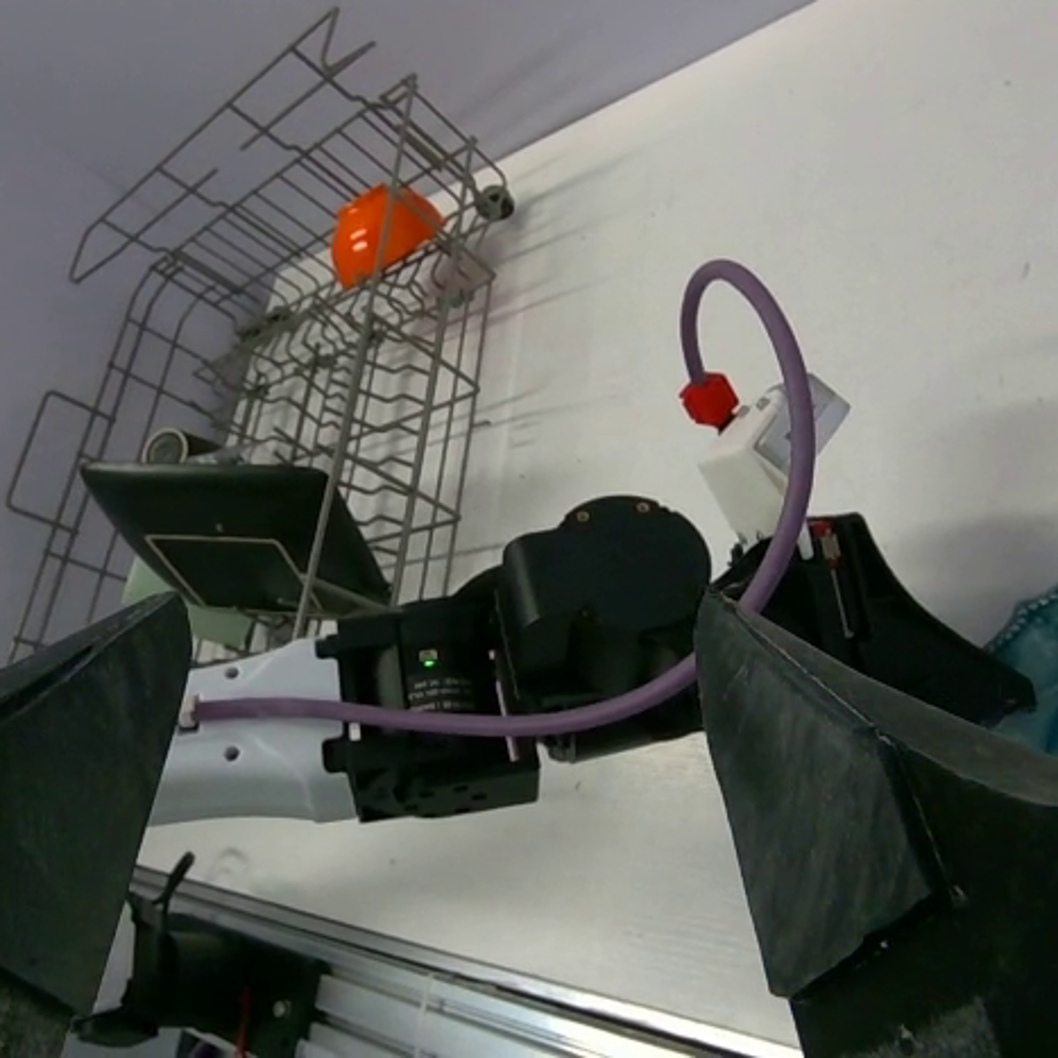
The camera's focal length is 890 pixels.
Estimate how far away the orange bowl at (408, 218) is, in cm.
78.4
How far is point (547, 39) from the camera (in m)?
0.740
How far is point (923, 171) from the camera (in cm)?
54.7
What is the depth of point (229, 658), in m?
0.831
